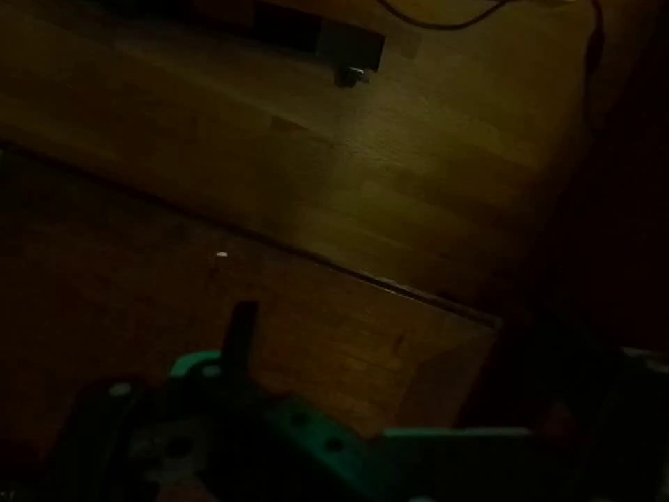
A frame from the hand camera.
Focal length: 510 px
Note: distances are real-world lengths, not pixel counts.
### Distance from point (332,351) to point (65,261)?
0.24 metres

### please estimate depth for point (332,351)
0.46 metres

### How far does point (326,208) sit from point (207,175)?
0.10 metres

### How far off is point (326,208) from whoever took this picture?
0.42 metres

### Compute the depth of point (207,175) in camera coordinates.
0.40 metres

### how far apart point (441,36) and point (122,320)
0.34 metres

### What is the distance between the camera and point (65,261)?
0.40 metres

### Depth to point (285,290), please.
0.43 metres

